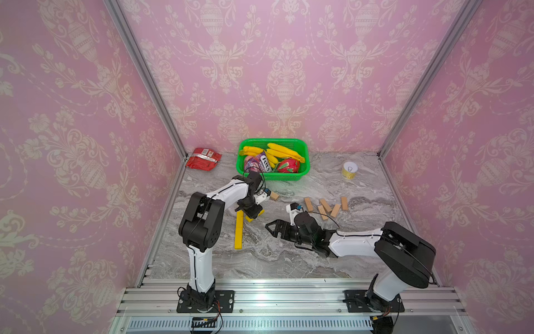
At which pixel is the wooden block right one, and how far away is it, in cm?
(309, 204), 100.1 cm
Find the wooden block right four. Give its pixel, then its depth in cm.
(344, 199), 103.1 cm
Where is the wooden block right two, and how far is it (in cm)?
(327, 208), 99.1 cm
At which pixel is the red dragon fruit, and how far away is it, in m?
(290, 165), 1.058 m
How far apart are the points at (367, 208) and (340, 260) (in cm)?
30.3
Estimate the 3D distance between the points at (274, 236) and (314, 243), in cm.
15.1
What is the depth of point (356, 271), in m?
0.825
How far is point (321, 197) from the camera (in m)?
1.045
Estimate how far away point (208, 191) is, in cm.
107.0
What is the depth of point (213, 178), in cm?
111.8
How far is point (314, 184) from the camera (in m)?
1.096
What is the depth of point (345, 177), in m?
1.106
